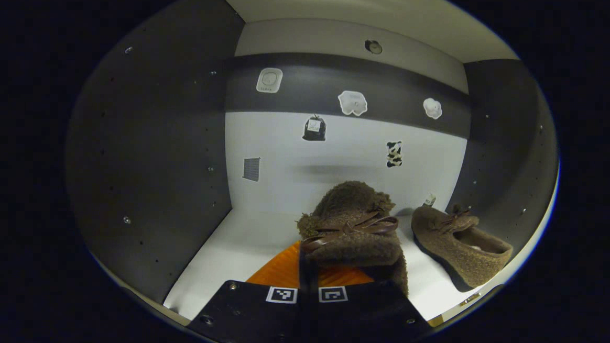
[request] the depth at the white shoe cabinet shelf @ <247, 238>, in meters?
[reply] 0.235 m, roughly.
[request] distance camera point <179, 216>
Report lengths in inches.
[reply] That's 6.0 in.
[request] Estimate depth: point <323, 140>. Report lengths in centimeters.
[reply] I'd say 26.4 cm.
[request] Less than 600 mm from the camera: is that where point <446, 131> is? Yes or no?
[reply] Yes.
